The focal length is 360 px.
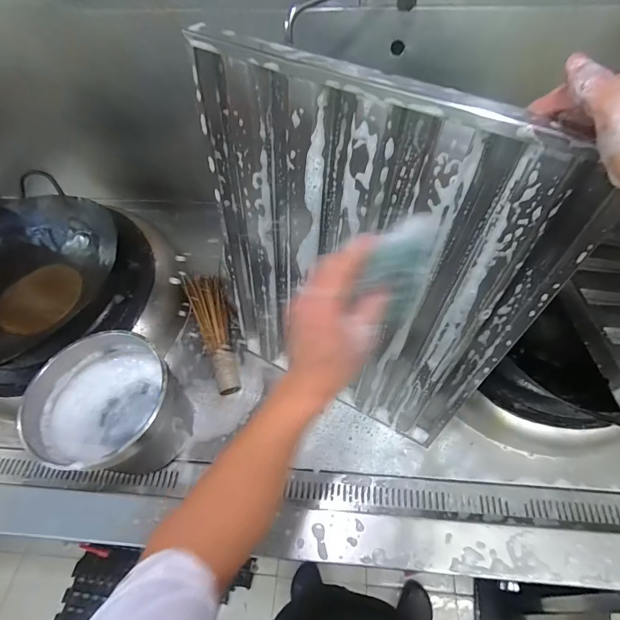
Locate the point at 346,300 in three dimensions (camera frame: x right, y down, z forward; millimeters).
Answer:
(33, -8, 320)

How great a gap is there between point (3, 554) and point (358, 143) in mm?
1717

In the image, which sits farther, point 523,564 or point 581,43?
point 581,43

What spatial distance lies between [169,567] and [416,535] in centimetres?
43.8

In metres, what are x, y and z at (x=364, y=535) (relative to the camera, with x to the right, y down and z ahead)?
(0.092, 0.378, 0.597)

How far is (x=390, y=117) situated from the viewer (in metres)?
0.34

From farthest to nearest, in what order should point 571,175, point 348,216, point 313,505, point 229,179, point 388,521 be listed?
point 313,505
point 388,521
point 229,179
point 348,216
point 571,175

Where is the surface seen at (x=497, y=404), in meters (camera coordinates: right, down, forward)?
(0.365, 0.183, 0.681)

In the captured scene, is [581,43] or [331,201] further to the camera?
[581,43]

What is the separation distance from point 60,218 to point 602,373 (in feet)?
3.68

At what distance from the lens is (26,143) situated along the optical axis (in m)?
1.09

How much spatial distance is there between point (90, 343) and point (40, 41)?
30.41 inches

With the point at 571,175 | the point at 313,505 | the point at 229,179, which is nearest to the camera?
the point at 571,175

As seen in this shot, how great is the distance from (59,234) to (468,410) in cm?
100.7

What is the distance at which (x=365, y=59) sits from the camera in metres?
0.72

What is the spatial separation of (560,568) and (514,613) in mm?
749

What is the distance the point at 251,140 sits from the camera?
444 mm

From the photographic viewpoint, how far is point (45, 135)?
1092 mm

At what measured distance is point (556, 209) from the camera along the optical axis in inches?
12.54

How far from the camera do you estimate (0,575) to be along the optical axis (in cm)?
123.0

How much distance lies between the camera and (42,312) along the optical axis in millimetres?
808

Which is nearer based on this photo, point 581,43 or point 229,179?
point 229,179

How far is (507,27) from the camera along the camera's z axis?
0.67 m
